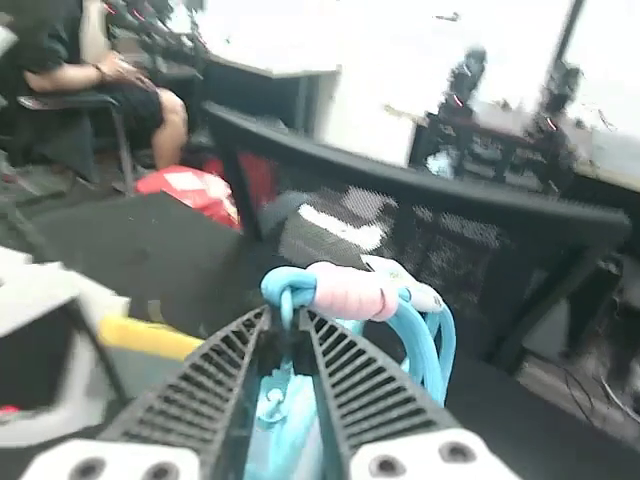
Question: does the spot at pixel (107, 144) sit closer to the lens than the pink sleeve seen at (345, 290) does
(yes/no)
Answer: No.

